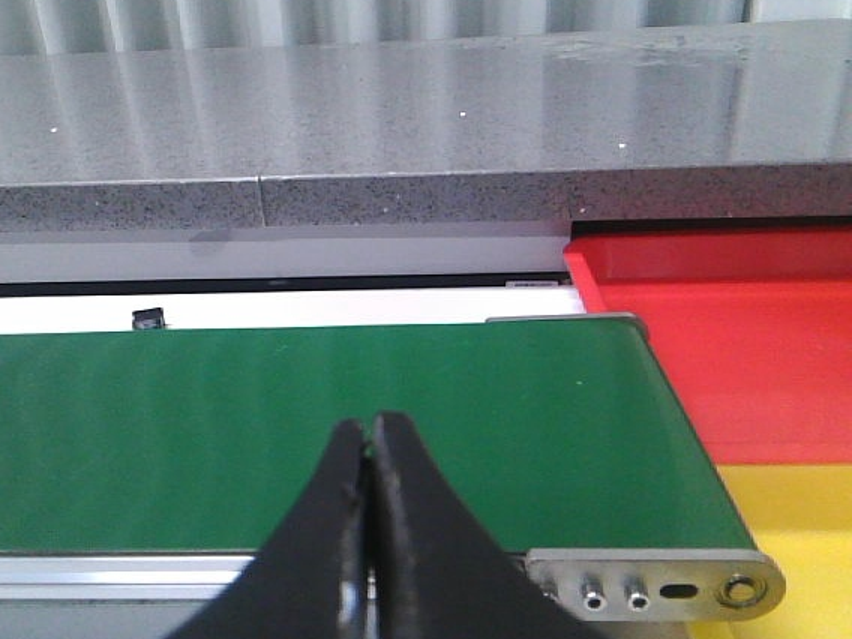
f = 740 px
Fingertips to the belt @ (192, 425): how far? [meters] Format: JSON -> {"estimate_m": 0.218}
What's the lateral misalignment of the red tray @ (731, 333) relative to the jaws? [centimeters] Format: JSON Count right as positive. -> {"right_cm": 22.6}
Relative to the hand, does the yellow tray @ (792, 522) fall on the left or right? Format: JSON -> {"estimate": "right"}
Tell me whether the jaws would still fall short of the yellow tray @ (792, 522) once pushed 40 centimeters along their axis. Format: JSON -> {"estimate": false}
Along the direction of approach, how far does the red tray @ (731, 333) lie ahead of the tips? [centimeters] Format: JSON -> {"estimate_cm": 33.4}
